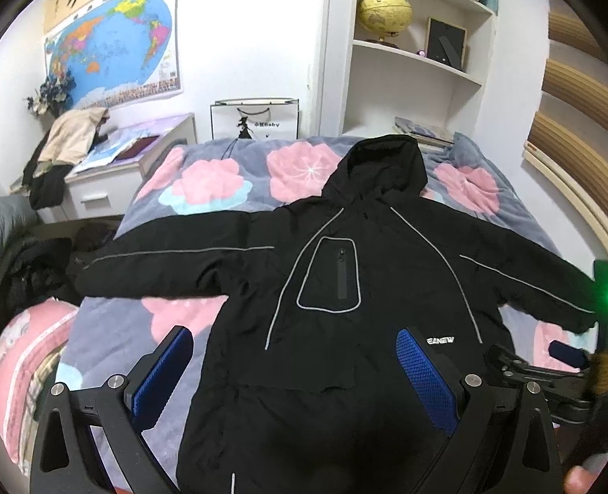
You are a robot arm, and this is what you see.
- When you look at this picture and think about how far things are from the camera, which would you say is nearer, point (409,303) or point (304,149)?
- Point (409,303).
- How much deeper does point (416,193) sit in the image than point (366,427)?
- 35.4 centimeters.
- In this image, which is closer: point (290,299) or point (160,360)?
- Point (160,360).
- Checking: how far is point (449,298) from my camera right now?
- 39.5 centimeters.
